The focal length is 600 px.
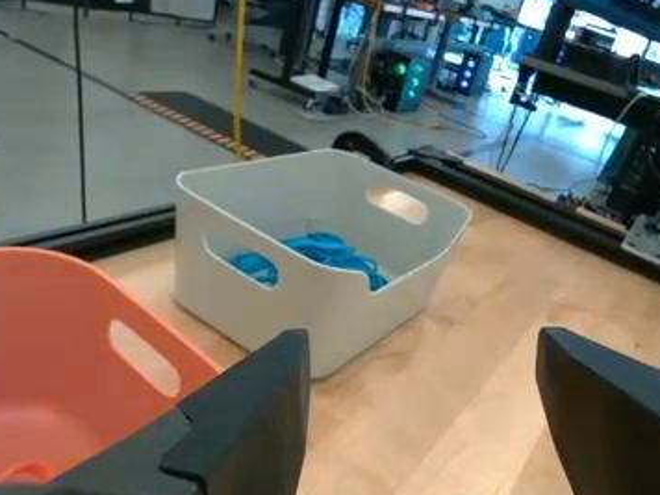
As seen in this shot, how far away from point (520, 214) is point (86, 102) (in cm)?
311.8

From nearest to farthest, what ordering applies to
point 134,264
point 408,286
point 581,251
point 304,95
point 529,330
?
point 408,286
point 134,264
point 529,330
point 581,251
point 304,95

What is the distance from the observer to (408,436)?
335 millimetres

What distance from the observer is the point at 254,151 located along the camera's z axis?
328.6 cm

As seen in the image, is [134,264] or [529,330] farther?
[529,330]

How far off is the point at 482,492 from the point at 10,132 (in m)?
2.919

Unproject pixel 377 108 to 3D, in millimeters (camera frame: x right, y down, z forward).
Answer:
(389, -1117, 4852)

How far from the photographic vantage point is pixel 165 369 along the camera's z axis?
0.257 metres

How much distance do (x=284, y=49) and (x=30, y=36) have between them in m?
1.728

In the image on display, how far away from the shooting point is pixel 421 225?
482 millimetres

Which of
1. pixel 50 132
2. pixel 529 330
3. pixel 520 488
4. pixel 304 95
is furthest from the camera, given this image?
pixel 304 95

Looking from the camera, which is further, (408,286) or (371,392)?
(408,286)

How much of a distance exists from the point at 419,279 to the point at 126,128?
2.974m

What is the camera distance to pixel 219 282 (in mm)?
362

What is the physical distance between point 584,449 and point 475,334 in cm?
38.0

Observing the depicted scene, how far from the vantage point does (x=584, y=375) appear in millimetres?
85

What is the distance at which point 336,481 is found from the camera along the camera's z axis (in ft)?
0.963

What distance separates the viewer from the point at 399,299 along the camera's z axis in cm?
39.9

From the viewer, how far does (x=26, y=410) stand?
28.0 centimetres

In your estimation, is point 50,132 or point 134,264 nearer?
point 134,264

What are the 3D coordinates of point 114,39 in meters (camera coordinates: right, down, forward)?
(-1.675, -1.617, 4.808)

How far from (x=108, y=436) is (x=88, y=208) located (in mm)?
2153

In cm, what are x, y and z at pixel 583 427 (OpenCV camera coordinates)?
(3.7, 2.6, 8.5)
